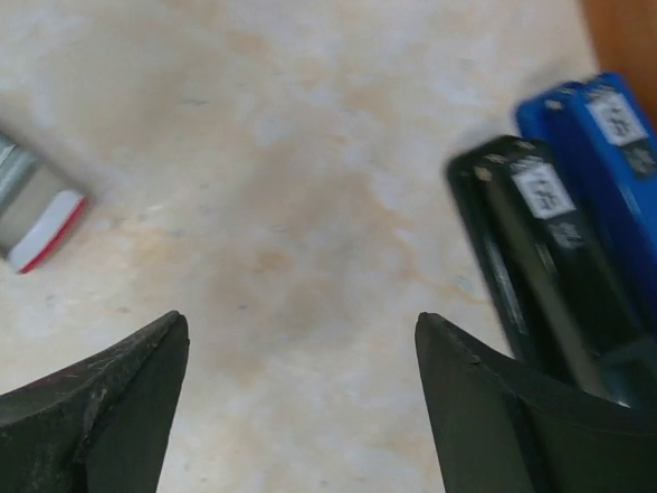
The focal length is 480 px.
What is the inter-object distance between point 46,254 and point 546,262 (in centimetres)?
18.9

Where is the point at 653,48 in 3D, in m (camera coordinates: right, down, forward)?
(0.128, -0.078, 0.194)

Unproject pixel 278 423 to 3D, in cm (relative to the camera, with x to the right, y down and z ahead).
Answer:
(-2.2, 7.8, 21.2)

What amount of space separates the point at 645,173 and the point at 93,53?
21.7 centimetres

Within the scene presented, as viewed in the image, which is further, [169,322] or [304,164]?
[304,164]

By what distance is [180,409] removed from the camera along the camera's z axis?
0.668 ft

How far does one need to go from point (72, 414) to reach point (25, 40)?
16.7 centimetres

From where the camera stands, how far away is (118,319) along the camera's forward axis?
196 mm

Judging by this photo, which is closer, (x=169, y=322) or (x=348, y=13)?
(x=169, y=322)

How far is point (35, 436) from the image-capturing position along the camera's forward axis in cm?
6.4

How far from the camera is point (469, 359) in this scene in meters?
0.10

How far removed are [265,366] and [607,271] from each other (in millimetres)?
141

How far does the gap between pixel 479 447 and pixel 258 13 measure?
0.579 ft

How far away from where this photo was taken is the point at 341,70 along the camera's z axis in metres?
0.20

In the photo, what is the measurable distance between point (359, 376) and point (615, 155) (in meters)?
0.14

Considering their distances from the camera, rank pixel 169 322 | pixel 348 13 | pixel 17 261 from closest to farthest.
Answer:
pixel 169 322 < pixel 17 261 < pixel 348 13

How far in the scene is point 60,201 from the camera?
0.591 ft

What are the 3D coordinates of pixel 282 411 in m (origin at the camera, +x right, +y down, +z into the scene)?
(-0.021, 0.073, 0.212)

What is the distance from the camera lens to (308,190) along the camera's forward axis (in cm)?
20.5

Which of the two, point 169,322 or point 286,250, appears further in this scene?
point 286,250

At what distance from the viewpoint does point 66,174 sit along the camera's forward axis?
7.37 inches

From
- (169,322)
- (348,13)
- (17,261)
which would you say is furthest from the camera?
(348,13)

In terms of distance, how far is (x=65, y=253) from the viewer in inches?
7.47
